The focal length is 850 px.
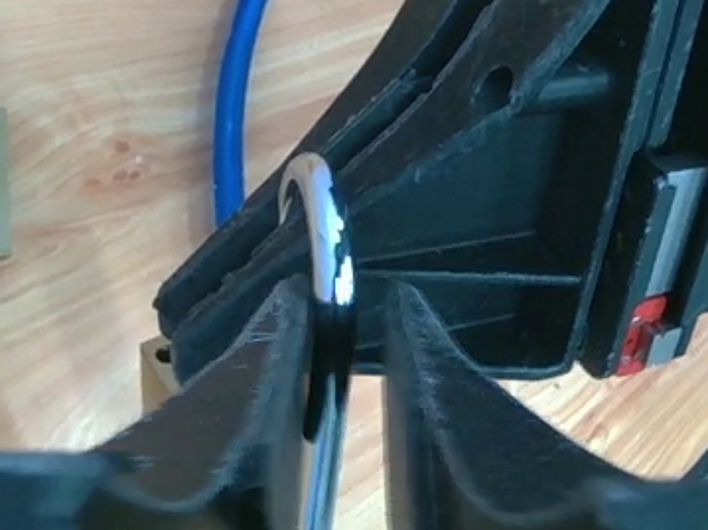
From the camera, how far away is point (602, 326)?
0.170 meters

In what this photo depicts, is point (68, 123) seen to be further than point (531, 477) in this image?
Yes

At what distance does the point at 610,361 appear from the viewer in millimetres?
172

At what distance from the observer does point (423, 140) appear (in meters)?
0.150

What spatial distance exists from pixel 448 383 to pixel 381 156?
0.214ft

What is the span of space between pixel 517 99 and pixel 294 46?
249 millimetres

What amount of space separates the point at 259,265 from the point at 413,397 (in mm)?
70

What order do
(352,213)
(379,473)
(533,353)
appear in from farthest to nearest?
(379,473) → (533,353) → (352,213)

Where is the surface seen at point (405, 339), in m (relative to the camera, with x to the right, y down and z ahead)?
(0.007, 0.010, 0.112)

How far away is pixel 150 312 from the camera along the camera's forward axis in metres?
0.317

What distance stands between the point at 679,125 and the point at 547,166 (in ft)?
0.082

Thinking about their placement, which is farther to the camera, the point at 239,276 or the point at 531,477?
the point at 239,276

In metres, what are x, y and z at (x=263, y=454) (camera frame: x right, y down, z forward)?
(-0.008, 0.017, 0.080)

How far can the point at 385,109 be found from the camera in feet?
0.527

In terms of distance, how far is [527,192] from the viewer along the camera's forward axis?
0.166m

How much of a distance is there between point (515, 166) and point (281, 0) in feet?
0.795

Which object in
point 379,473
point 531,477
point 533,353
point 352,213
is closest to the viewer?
point 531,477

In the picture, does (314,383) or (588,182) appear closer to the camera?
(314,383)

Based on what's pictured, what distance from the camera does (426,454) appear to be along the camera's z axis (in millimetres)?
80

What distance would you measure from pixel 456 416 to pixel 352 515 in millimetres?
284

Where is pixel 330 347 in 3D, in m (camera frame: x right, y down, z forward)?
(-0.004, 0.012, 0.131)

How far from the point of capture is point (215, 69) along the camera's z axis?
346 mm

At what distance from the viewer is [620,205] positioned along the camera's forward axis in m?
0.156
